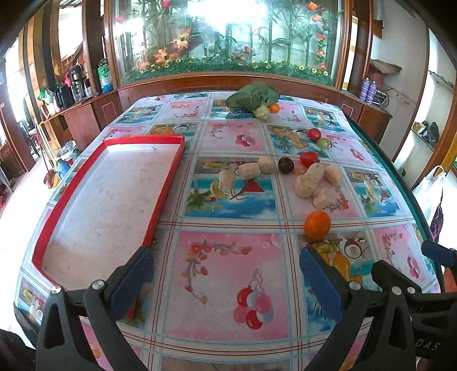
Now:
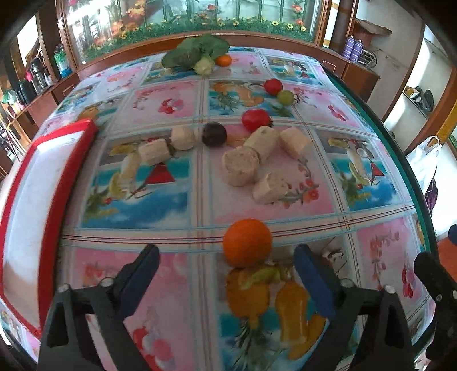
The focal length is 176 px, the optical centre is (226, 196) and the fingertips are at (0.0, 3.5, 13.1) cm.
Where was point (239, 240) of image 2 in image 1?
[317, 221]
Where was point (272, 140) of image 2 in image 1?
[322, 171]
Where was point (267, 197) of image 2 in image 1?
[323, 203]
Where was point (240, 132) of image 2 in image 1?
[299, 166]
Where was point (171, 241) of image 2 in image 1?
[268, 226]
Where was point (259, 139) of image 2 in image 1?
[315, 170]
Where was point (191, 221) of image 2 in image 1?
[279, 216]
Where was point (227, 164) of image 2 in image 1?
[301, 182]
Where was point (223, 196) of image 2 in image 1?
[296, 203]
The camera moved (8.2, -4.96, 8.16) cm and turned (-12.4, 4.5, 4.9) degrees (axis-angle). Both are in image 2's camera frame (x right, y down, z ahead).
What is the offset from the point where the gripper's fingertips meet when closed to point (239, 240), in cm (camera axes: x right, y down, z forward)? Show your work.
Match in image 1: (317, 221)
Lens distortion: noticeable, but triangulation still works here
With the camera's turn undone = (317, 221) rotated by (12.4, -4.5, -4.9) degrees = (300, 176)
Disparity in y = 176 − 240 = -64 px
Pixels from centre = 176 − 196 = -20 px
Depth = (focal length × move down − pixels from centre × move ahead) / disparity = (176 × (-4.96) − (-20) × 8.16) / (-64) = (-872.96 − (-163.2)) / (-64) = -709.76 / (-64) = 11.1 cm
Right of the camera = (x − centre x) × depth / focal length = (239 − 226) × 11.1 / 176 = 0.8 cm
Down from the camera = (y − centre y) × depth / focal length = (240 − 196) × 11.1 / 176 = 2.8 cm
From the fingertips = (right, down, depth) − fingertips = (0.8, 2.8, 11.1) − (0.0, 3.5, 13.1) = (0.8, -0.7, -2.0) cm
Between the fingers? maybe
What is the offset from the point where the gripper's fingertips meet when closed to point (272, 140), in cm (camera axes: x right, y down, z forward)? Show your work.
Match in image 1: (322, 171)
Lens distortion: too large to triangulate
Estimated depth ≈ 16.4 cm
Right of the camera ≈ 4.6 cm
Down from the camera ≈ -5.6 cm
From the fingertips = (right, down, depth) − fingertips = (4.6, -5.6, 16.4) − (0.0, 3.5, 13.1) = (4.6, -9.1, 3.3) cm
Between the fingers? no
